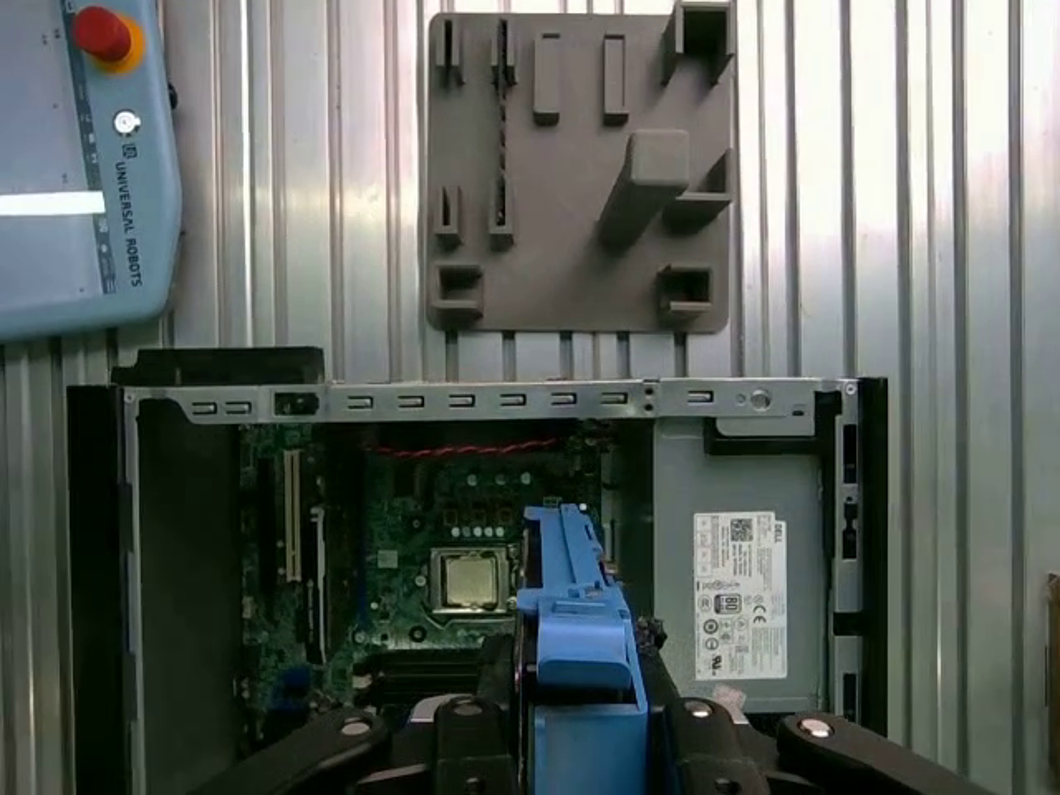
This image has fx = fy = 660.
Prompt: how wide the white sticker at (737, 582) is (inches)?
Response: about 1.7 in

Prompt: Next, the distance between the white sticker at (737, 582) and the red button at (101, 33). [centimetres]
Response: about 47.6 cm

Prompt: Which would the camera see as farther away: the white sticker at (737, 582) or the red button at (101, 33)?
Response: the red button

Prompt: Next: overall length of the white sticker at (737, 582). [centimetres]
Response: about 7.8 cm

